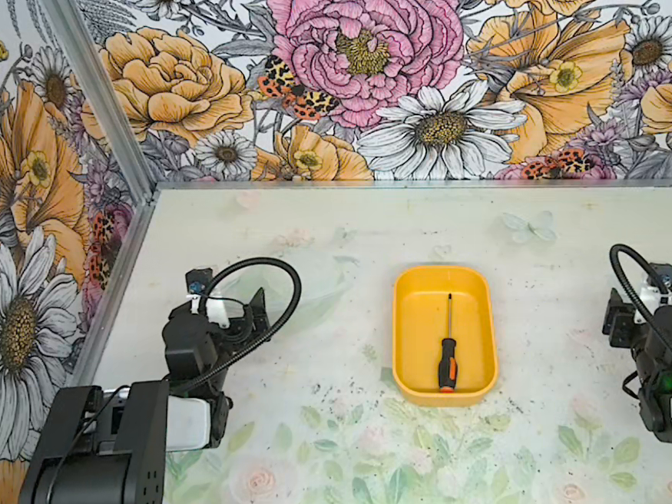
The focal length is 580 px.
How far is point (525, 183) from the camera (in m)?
1.287
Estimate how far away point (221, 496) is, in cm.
83.7
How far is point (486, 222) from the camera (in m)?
1.186
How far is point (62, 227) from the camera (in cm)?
98.0
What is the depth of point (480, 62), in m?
1.061
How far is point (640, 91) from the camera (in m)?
1.108
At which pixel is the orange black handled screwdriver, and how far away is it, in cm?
(448, 367), 93.1 cm
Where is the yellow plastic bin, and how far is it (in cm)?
(419, 292), 103.5 cm
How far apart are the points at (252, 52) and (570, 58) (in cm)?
57.0
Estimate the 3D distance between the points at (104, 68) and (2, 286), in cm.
43.9
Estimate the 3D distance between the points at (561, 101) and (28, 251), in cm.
95.1
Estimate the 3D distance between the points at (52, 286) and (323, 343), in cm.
45.1
